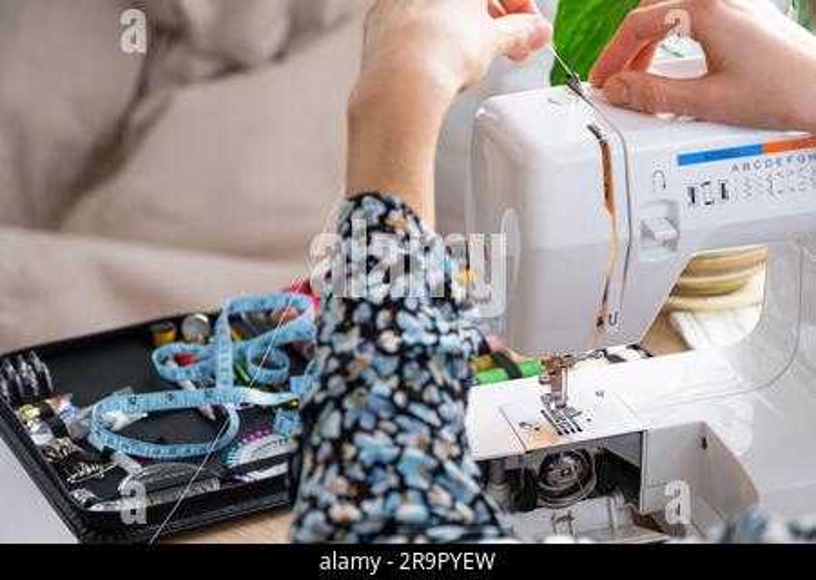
### How far does the measuring tape lie from the point of view of this shot? Tell me briefly.
Roughly 1.43 meters.

